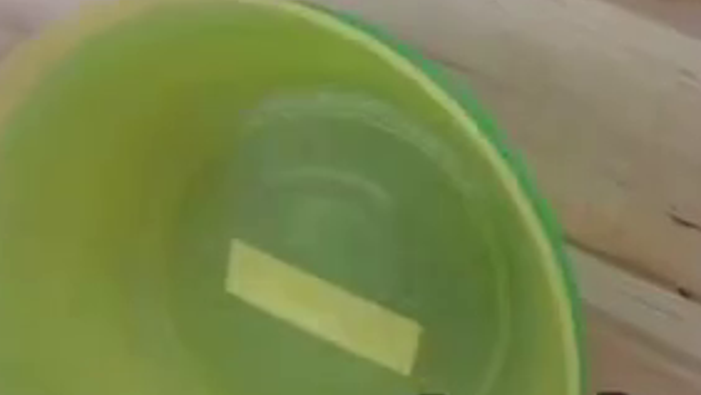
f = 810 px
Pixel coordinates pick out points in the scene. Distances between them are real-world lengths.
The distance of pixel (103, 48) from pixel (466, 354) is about 9 cm.
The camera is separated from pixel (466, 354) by 16 cm.
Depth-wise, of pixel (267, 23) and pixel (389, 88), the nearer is pixel (267, 23).
